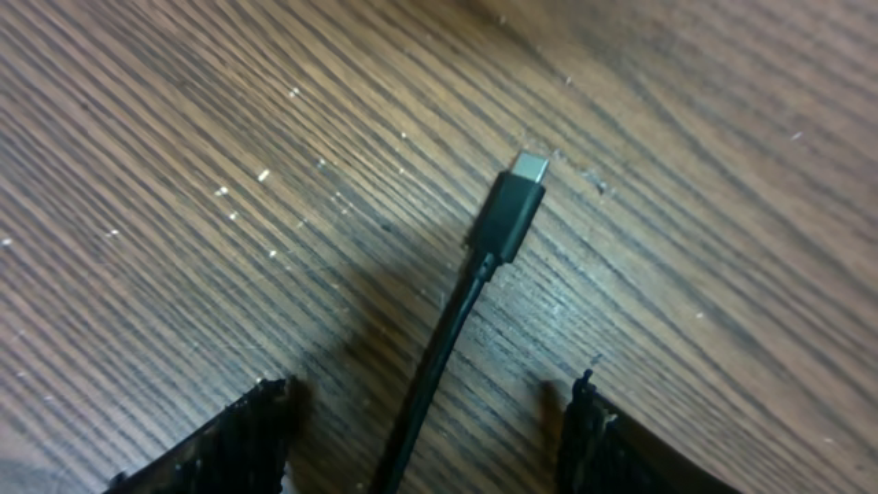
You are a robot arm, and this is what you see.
Input: Where does the single charger @ (515, 206) sit, left or right, with respect to the gripper?
Output: Right.
Input: Quick check: fingertips to the single charger @ (515, 206), along the approach axis, how far? No need to be exact.
Output: 3 cm.
